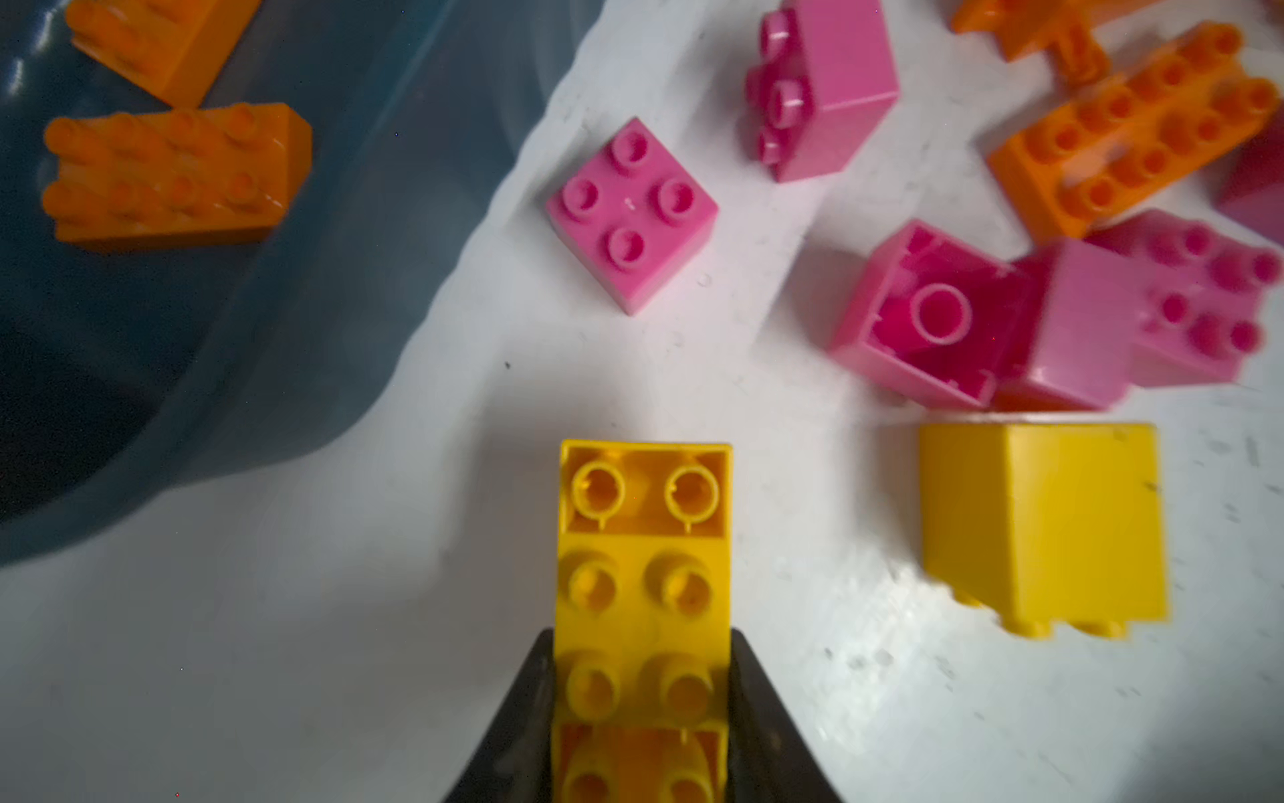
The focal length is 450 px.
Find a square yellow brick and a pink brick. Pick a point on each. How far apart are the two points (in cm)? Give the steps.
Square yellow brick: at (1040, 497), depth ≈ 9.4 cm
Pink brick: at (635, 215), depth ≈ 11.1 cm
Offset in the image plane ≈ 10.4 cm
Depth offset = 11.1 - 9.4 = 1.7 cm
Distance = sqrt(offset in the image plane^2 + depth offset^2) = sqrt(10.4^2 + 1.7^2) = 10.5 cm
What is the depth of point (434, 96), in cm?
7.8
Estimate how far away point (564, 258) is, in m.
0.130
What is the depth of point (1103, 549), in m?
0.093
